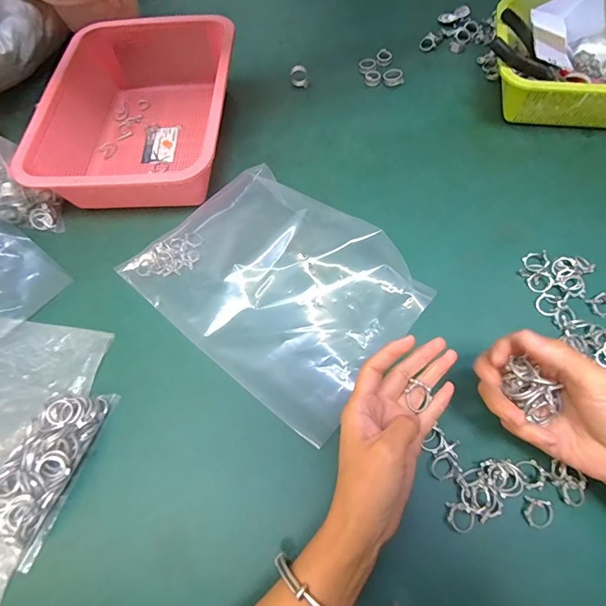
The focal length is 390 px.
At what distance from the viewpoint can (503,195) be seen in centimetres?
45.6

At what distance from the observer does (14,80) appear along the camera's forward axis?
58.4cm

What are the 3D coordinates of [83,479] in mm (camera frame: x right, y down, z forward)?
(-193, 155, 344)

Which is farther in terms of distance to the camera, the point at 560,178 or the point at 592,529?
the point at 560,178

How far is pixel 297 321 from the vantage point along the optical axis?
1.268 feet

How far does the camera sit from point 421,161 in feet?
1.643

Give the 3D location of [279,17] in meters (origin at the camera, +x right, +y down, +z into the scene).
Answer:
(-0.041, -0.488, 0.669)

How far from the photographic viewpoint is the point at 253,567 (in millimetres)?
305

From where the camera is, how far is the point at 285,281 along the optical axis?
1.324 ft

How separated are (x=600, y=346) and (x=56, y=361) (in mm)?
527

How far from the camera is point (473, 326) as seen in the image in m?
0.390

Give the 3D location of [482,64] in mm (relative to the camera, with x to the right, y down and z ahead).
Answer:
(262, -349, 572)

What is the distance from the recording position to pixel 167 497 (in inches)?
13.17

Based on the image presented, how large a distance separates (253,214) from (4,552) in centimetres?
38.1

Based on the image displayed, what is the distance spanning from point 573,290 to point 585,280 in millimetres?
19

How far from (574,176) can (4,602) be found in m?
0.689

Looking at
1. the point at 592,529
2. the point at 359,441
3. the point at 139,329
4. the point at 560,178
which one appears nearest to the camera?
the point at 359,441

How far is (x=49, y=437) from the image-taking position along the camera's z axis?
33.4 cm

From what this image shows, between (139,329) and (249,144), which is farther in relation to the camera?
(249,144)

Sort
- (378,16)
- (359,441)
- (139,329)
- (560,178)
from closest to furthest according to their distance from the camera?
(359,441) → (139,329) → (560,178) → (378,16)

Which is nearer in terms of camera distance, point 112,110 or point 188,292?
point 188,292

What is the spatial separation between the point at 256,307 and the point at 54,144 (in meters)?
0.321

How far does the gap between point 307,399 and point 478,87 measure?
505 mm
